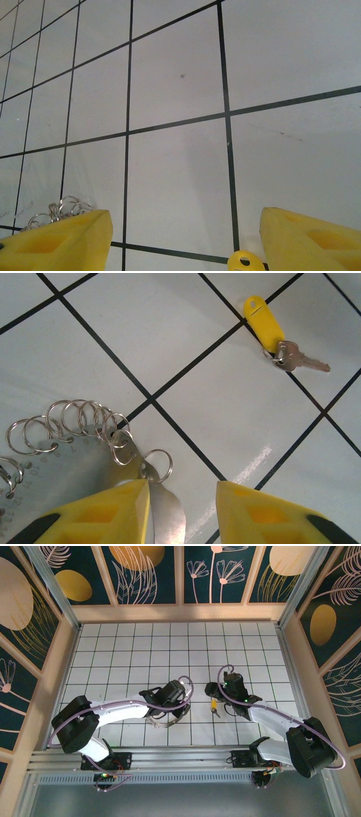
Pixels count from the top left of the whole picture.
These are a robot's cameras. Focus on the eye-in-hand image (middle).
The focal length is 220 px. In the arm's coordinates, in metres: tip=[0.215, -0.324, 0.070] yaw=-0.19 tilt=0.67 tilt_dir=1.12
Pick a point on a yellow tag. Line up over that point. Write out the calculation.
Yellow tag: pixel (264, 321)
Spot straight below the gripper: (163, 475)
Error right in the image ≈ 0.076 m
Error up in the image ≈ 0.118 m
Image right, in the arm's axes = (cos(yaw), sin(yaw)) = (cos(-0.19), sin(-0.19)) = (0.982, -0.189)
Image up, in the arm's axes = (-sin(yaw), cos(yaw)) = (0.189, 0.982)
Move = error right · image right + error up · image up = 0.076 · (0.982, -0.189) + 0.118 · (0.189, 0.982) = (0.097, 0.102) m
New position = tip + move = (0.215, -0.324) + (0.097, 0.102) = (0.312, -0.222) m
Distance to move = √(0.097² + 0.102²) = 0.141 m
Lined up before moving (within 0.02 m)? 0.141 ≥ 0.02, so no
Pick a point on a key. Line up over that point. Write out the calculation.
Key: pixel (299, 359)
Spot straight below the gripper: (163, 475)
Error right in the image ≈ 0.109 m
Error up in the image ≈ 0.090 m
Image right, in the arm's axes = (cos(yaw), sin(yaw)) = (cos(-0.19), sin(-0.19)) = (0.982, -0.189)
Image up, in the arm's axes = (-sin(yaw), cos(yaw)) = (0.189, 0.982)
Move = error right · image right + error up · image up = 0.109 · (0.982, -0.189) + 0.090 · (0.189, 0.982) = (0.124, 0.068) m
New position = tip + move = (0.215, -0.324) + (0.124, 0.068) = (0.339, -0.256) m
Distance to move = √(0.124² + 0.068²) = 0.141 m
Lined up before moving (within 0.02 m)? 0.141 ≥ 0.02, so no
